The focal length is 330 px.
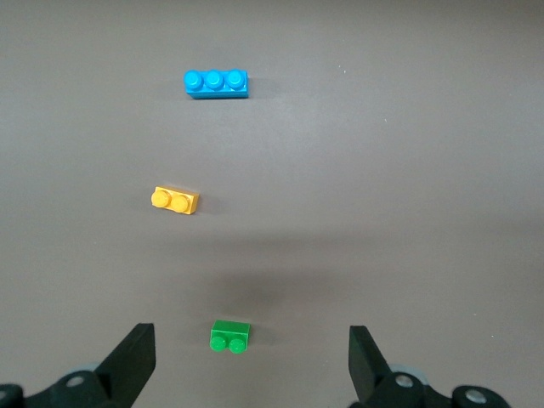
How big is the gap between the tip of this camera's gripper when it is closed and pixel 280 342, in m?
0.462

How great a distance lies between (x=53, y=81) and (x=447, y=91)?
25.52 inches

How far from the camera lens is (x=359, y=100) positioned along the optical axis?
54.1 cm

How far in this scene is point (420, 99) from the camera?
1.771 ft

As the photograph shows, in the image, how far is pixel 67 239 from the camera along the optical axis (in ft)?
1.865

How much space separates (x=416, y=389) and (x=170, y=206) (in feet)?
1.548

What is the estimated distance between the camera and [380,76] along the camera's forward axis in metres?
0.536

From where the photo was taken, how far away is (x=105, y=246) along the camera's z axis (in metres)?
0.570

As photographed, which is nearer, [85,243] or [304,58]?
[304,58]

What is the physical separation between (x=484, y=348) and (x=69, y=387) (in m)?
0.689

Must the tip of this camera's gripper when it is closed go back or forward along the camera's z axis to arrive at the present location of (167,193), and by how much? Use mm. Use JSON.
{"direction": "forward", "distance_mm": 355}

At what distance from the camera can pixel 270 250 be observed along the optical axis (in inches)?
22.44

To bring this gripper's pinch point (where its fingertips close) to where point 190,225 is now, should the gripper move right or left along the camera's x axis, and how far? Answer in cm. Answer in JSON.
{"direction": "left", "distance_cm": 13.3}

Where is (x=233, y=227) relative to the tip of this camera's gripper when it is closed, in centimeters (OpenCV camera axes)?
(-6.0, -2.9, 40.1)

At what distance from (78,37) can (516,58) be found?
71.2cm

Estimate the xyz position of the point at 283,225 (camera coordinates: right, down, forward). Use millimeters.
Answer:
(15, 31, 565)

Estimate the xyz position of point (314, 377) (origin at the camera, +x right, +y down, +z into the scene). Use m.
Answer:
(0.072, 0.310, 0.598)

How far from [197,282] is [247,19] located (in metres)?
0.447

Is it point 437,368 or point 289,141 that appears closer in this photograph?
point 289,141

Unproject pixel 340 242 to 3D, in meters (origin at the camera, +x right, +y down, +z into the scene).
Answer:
(0.113, 0.060, 0.568)

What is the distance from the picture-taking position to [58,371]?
0.597 metres

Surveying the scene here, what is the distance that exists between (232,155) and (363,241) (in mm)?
268

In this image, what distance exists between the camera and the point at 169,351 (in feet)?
1.943

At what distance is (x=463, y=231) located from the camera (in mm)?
565

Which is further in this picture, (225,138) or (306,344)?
(306,344)
